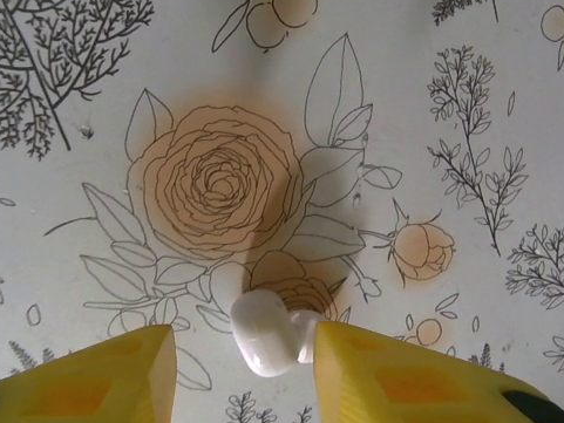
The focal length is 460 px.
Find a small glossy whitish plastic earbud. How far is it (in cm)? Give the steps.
Location: (274, 338)
Edges: (262, 376), (280, 299)
Size in pixels = √((280 - 262)² + (376 - 299)²) = 79 px
Actual size ≈ 2.1 cm
Distance from the camera = focal length · actual size / size in pixels = 460 · 2.1 / 79 = 12.2 cm
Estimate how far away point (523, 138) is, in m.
0.119
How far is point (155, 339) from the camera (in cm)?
8.3
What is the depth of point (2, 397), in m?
0.063
